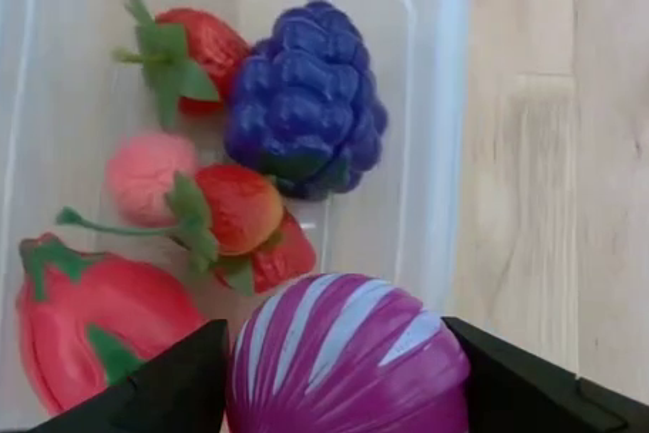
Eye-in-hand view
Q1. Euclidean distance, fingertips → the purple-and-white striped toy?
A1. 2.9 centimetres

